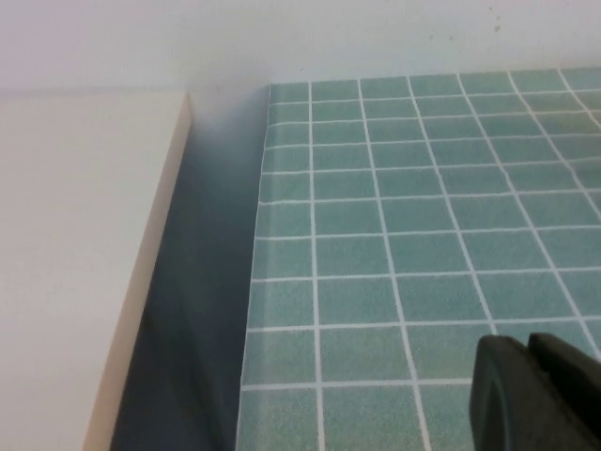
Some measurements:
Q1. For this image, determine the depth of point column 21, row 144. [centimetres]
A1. 54.7

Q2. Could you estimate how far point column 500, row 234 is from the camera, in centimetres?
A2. 39.4

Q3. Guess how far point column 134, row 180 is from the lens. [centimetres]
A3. 48.6

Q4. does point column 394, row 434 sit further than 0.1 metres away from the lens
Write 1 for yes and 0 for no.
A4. 1

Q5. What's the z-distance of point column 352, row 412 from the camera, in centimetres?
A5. 28.7

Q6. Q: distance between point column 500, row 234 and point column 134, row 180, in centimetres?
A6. 29.7

